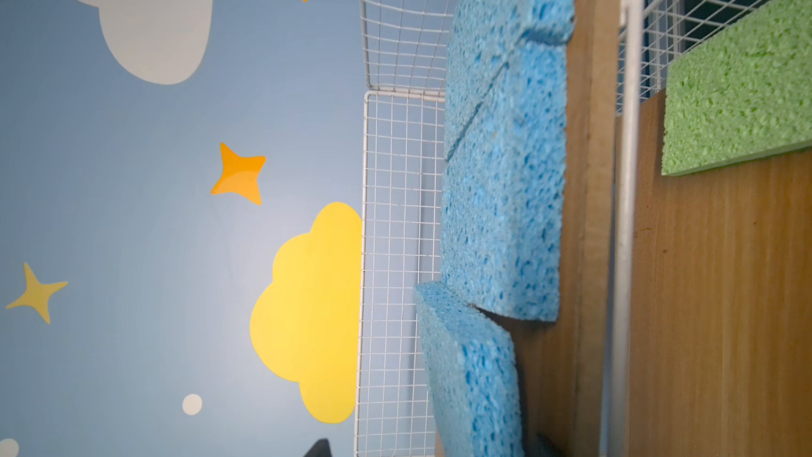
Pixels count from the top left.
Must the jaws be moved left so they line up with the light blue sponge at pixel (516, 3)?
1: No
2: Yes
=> 1: No
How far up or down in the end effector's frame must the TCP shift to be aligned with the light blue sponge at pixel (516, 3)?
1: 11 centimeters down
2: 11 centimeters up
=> 2: 11 centimeters up
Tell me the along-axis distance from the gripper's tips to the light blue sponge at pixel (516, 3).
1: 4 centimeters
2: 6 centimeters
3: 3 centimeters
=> 2: 6 centimeters
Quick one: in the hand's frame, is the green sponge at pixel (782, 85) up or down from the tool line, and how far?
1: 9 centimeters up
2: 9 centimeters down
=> 1: 9 centimeters up
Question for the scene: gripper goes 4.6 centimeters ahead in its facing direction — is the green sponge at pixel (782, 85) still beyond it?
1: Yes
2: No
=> 1: Yes
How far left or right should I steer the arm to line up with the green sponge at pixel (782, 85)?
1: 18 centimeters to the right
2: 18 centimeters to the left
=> 1: 18 centimeters to the right
